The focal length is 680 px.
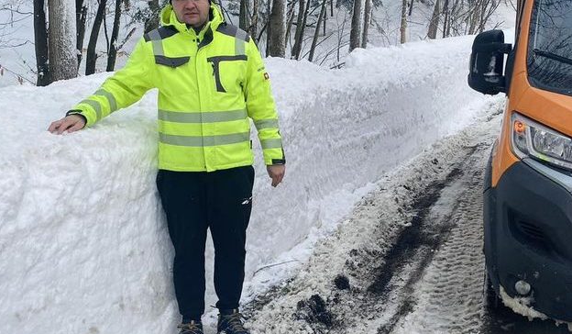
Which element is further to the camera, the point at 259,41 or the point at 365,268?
the point at 259,41

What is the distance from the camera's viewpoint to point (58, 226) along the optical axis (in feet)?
10.1

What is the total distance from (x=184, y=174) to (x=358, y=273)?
6.09ft

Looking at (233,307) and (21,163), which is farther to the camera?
(233,307)

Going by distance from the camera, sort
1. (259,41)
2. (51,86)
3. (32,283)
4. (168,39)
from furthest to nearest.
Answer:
1. (259,41)
2. (51,86)
3. (168,39)
4. (32,283)

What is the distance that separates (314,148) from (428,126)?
5.21 meters

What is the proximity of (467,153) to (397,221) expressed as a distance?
151 inches

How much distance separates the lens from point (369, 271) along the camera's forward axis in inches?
201

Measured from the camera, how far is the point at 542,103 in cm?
357

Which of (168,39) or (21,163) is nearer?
(21,163)

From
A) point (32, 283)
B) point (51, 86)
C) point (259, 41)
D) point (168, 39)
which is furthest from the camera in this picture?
point (259, 41)

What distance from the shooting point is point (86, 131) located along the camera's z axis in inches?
140

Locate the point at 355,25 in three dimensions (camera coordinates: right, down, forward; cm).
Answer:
(181, -367, 1769)

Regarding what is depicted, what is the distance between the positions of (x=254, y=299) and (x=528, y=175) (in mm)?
2072

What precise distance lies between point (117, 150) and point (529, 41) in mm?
2504

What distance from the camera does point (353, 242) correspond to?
5.62m

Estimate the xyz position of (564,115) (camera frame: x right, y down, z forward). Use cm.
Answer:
(144, -27, 341)

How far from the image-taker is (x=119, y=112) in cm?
414

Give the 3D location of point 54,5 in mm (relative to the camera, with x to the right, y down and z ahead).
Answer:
(-2197, -1532, 6834)

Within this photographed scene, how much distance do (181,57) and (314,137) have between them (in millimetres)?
2519

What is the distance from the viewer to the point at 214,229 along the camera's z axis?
3.95 meters

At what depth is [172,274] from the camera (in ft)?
13.1

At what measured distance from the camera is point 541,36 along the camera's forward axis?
4048mm
